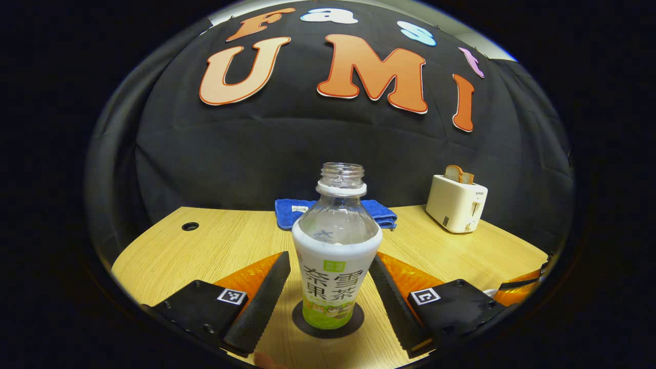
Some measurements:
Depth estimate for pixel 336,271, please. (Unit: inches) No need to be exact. roughly 4 in
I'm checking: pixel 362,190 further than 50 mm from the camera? yes
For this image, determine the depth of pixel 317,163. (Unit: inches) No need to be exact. roughly 19 in
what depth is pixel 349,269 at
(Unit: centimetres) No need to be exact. roughly 9 cm
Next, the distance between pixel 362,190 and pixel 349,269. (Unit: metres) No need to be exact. roughly 0.06 m
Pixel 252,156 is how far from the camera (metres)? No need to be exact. roughly 0.45 m
